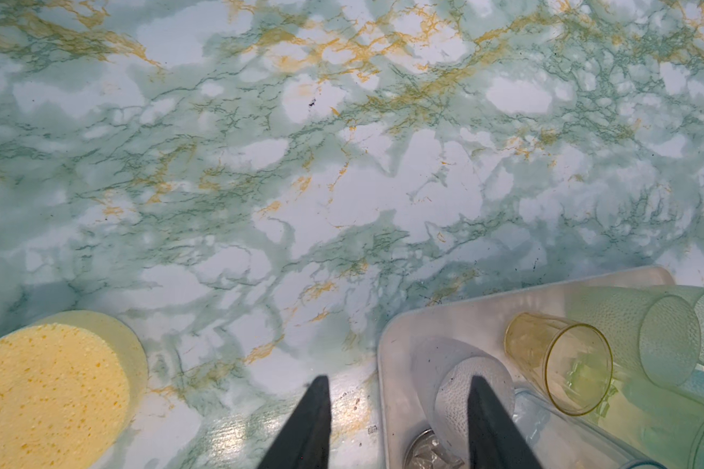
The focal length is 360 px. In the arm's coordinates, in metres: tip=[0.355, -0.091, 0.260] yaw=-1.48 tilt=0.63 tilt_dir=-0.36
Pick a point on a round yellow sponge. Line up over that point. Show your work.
Round yellow sponge: pixel (40, 400)
Going straight down, the gripper lands at: (311, 275)
Offset right in the picture ≈ -0.179 m
Offset up in the picture ≈ -0.065 m
Picture right, in the arm's axes = (cos(yaw), sin(yaw)) = (cos(-1.48), sin(-1.48)) = (0.091, -0.996)
Picture up, in the arm's axes = (-sin(yaw), cos(yaw)) = (0.996, 0.091)
Move = offset right * picture right + offset up * picture up = -0.179 * (0.091, -0.996) + (-0.065) * (0.996, 0.091) = (-0.081, 0.172) m
Goal = tip + move = (0.355, -0.091) + (-0.081, 0.172) = (0.274, 0.081) m
Distance to move = sqrt((-0.081)^2 + 0.172^2) = 0.190 m
Already lined up (within 0.02 m)? 0.190 >= 0.02, so no
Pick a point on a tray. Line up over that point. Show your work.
Tray: pixel (473, 320)
Going straight down, the gripper lands at: (311, 275)
Offset right in the picture ≈ 0.163 m
Offset up in the picture ≈ -0.049 m
Picture right, in the arm's axes = (cos(yaw), sin(yaw)) = (cos(-1.48), sin(-1.48)) = (0.091, -0.996)
Picture up, in the arm's axes = (-sin(yaw), cos(yaw)) = (0.996, 0.091)
Move = offset right * picture right + offset up * picture up = 0.163 * (0.091, -0.996) + (-0.049) * (0.996, 0.091) = (-0.034, -0.167) m
Goal = tip + move = (0.355, -0.091) + (-0.034, -0.167) = (0.321, -0.258) m
Distance to move = sqrt((-0.034)^2 + (-0.167)^2) = 0.170 m
Already lined up (within 0.02 m)? 0.170 >= 0.02, so no
